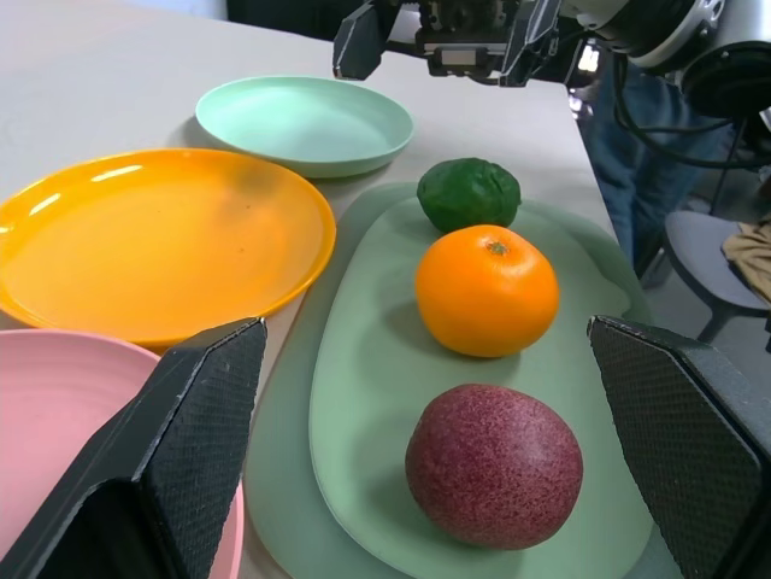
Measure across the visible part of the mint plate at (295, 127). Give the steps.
Physical size ≈ 18.8 cm
Edges: (201, 127), (413, 127)
Size in the image = 413 - 201 = 212 px
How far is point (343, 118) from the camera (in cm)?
49.1
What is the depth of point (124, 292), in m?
0.26
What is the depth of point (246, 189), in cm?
34.9
